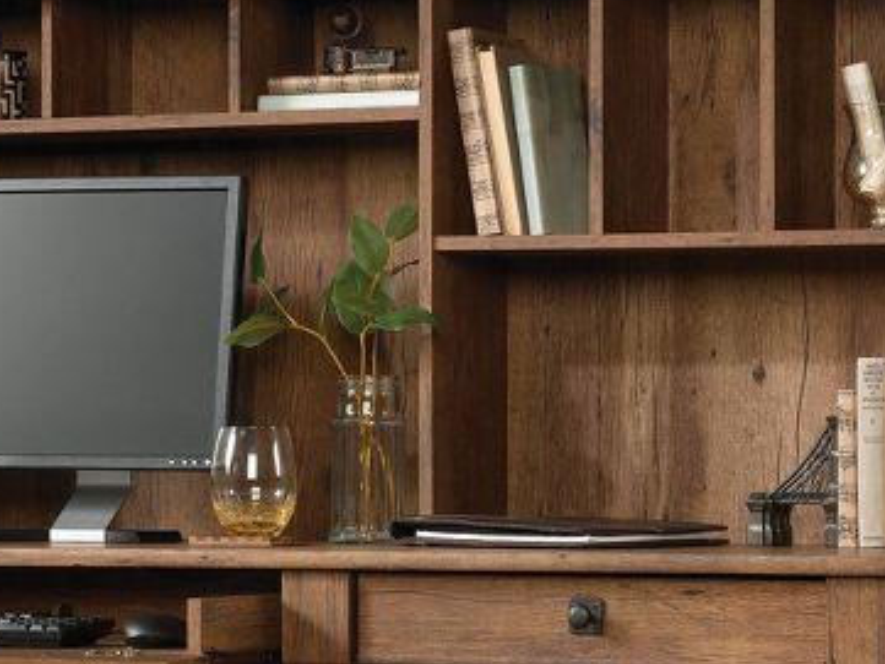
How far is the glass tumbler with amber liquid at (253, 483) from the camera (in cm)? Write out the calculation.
Edges: (257, 424), (257, 542)
Physical span ≈ 13.7 cm
Apparent span = 542 - 424 = 118 px
Focal length ≈ 5440 px
Distance from the camera = focal length · physical span / apparent span = 5440 · 13.7 / 118 = 631.6 cm
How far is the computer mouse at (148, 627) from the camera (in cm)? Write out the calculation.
Edges: (120, 629), (185, 629)
Physical span ≈ 7.0 cm
Apparent span = 185 - 120 = 65 px
Distance from the camera = focal length · physical span / apparent span = 5440 · 7.0 / 65 = 585.8 cm
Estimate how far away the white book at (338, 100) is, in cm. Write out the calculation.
Edges: (256, 103), (419, 98)
Physical span ≈ 19.6 cm
Apparent span = √((419 - 256)² + (103 - 98)²) = 163 px
Distance from the camera = focal length · physical span / apparent span = 5440 · 19.6 / 163 = 654.1 cm
